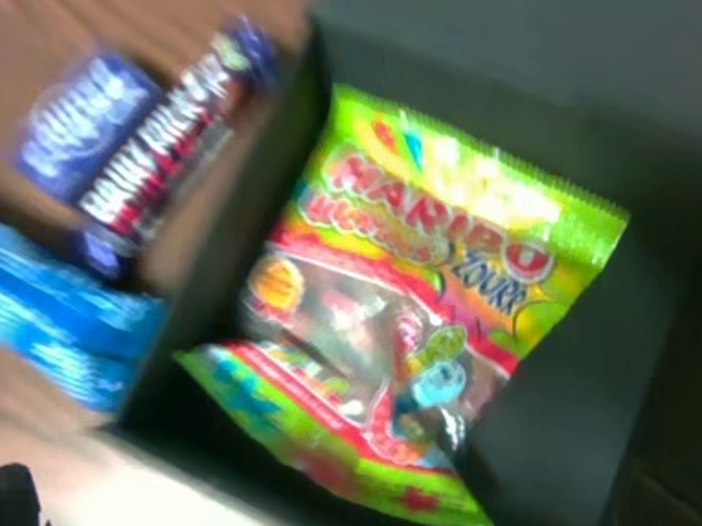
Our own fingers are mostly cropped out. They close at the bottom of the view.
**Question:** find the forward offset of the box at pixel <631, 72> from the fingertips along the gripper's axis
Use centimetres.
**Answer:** 18.1 centimetres

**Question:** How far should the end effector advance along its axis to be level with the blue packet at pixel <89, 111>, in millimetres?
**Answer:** 243 millimetres

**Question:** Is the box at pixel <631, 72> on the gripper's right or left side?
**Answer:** right

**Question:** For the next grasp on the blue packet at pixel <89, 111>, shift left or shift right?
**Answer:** left

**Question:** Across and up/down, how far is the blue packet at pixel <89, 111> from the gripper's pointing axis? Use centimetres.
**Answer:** left 11.9 centimetres, up 2.9 centimetres

